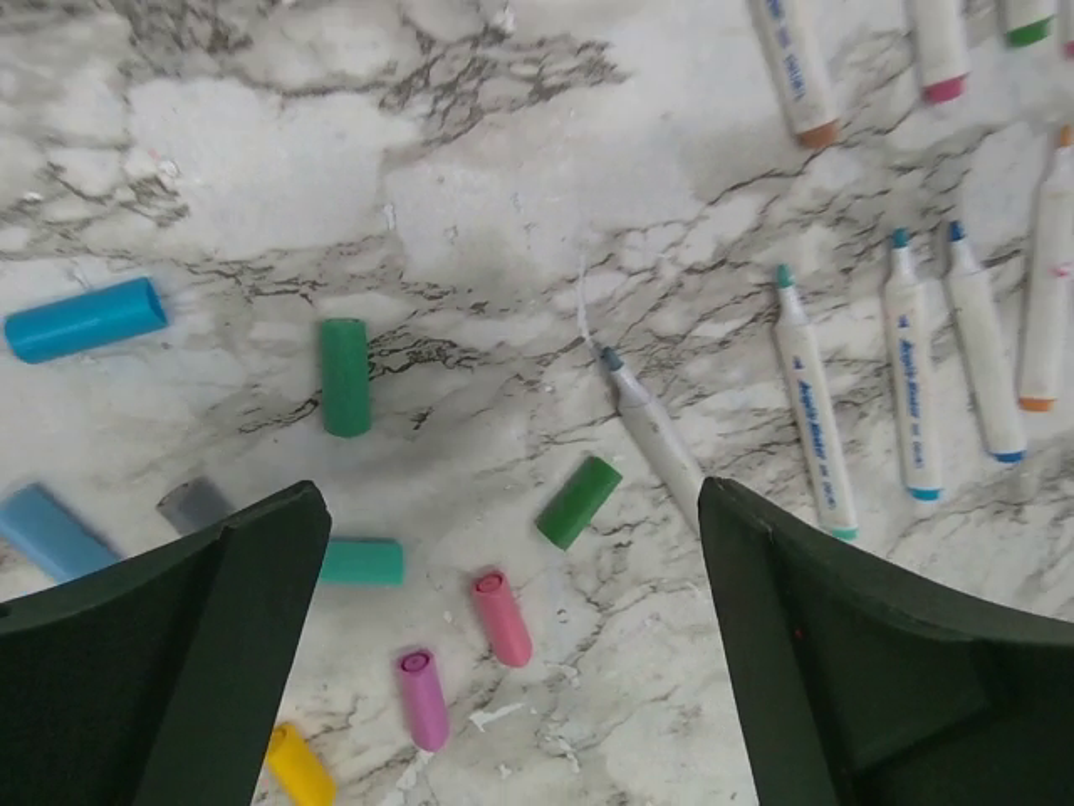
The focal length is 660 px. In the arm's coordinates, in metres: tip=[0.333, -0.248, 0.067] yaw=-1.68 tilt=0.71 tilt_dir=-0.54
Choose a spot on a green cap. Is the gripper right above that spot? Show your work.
Green cap: at (568, 512)
Where the gripper would land: (457, 435)
Gap right in the picture ≈ 0.034 m
Gap up in the picture ≈ -0.029 m
Picture right, in the arm's axes = (cos(yaw), sin(yaw)) = (cos(-1.68), sin(-1.68)) = (-0.109, -0.994)
Picture up, in the arm's axes = (-sin(yaw), cos(yaw)) = (0.994, -0.109)
Move = gap right * picture right + gap up * picture up = 0.034 * (-0.109, -0.994) + (-0.029) * (0.994, -0.109) = (-0.033, -0.031) m
Goal = tip + move = (0.333, -0.248) + (-0.033, -0.031) = (0.300, -0.279) m
Distance to move = sqrt((-0.033)^2 + (-0.031)^2) = 0.045 m
Lined up (within 0.02 m)? 0.045 >= 0.02, so no
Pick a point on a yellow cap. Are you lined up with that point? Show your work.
Yellow cap: at (292, 763)
Where the gripper would land: (457, 435)
Gap right in the picture ≈ -0.056 m
Gap up in the picture ≈ -0.099 m
Picture right, in the arm's axes = (cos(yaw), sin(yaw)) = (cos(-1.68), sin(-1.68)) = (-0.109, -0.994)
Picture up, in the arm's axes = (-sin(yaw), cos(yaw)) = (0.994, -0.109)
Move = gap right * picture right + gap up * picture up = -0.056 * (-0.109, -0.994) + (-0.099) * (0.994, -0.109) = (-0.092, 0.066) m
Goal = tip + move = (0.333, -0.248) + (-0.092, 0.066) = (0.241, -0.182) m
Distance to move = sqrt((-0.092)^2 + 0.066^2) = 0.113 m
Lined up (within 0.02 m)? 0.113 >= 0.02, so no
